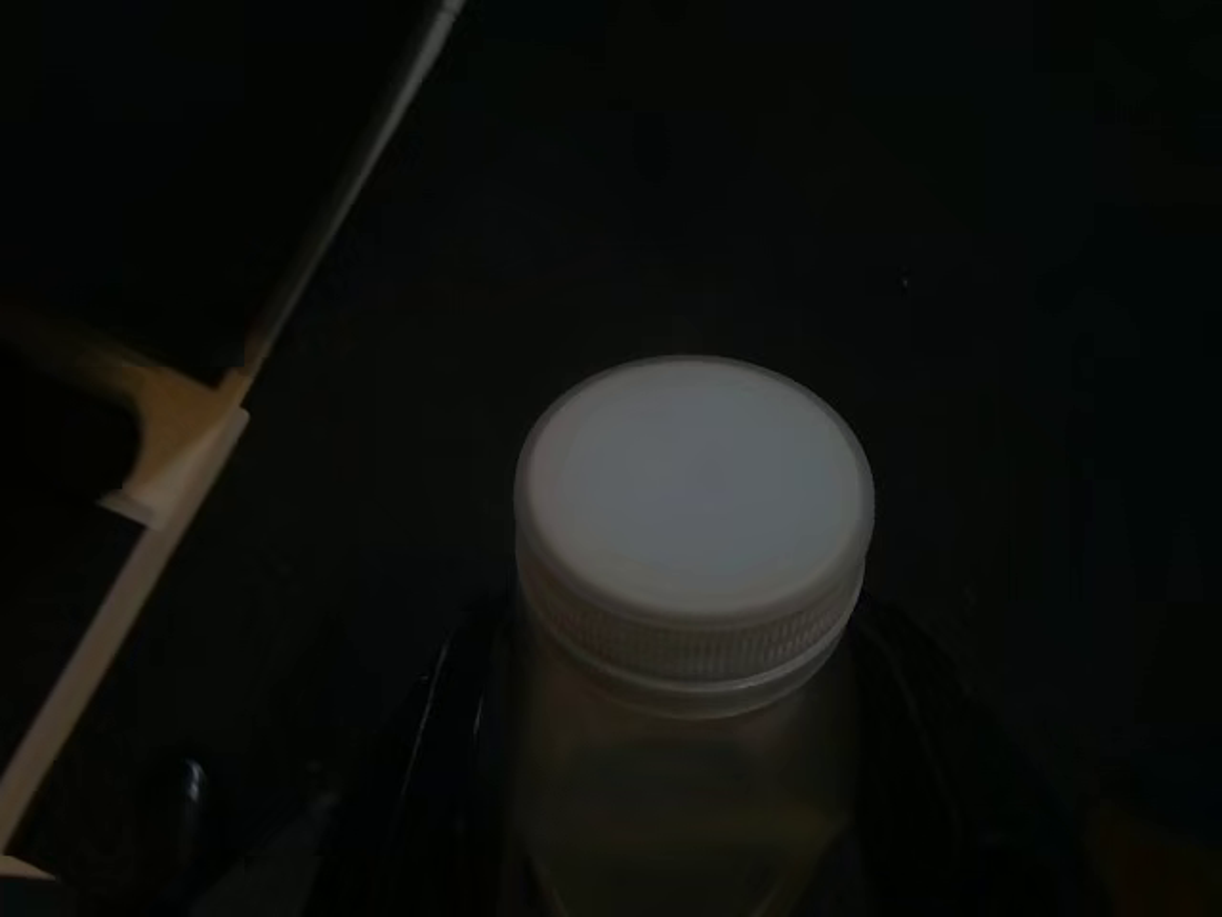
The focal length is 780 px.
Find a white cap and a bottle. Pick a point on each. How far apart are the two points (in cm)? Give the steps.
White cap: pixel (690, 509), depth ~ 7.1 cm
Bottle: pixel (678, 633), depth ~ 6.3 cm
Gap across the image ~ 1.0 cm
Depth gap = 7.1 - 6.3 = 0.8 cm
Total distance = sqrt(gap across the image**2 + depth gap**2) = sqrt(1.0**2 + 0.8**2) = 1.3 cm
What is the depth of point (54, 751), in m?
0.377
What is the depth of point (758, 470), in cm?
7.5
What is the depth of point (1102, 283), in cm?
40.4
